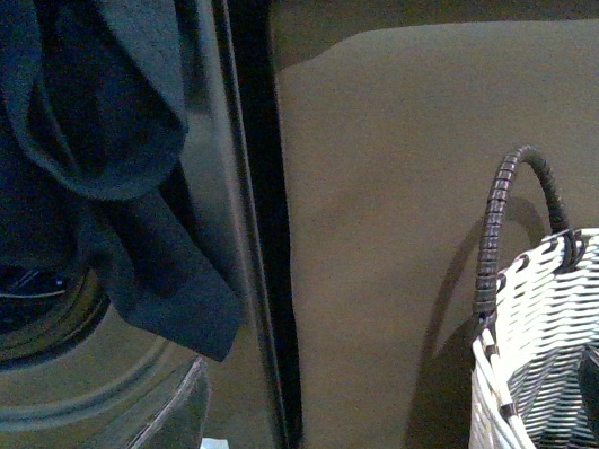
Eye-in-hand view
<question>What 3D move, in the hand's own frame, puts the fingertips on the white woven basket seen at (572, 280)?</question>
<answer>0.172 metres right, then 0.122 metres down, then 0.228 metres forward</answer>
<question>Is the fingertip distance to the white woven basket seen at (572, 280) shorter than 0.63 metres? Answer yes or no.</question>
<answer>yes</answer>
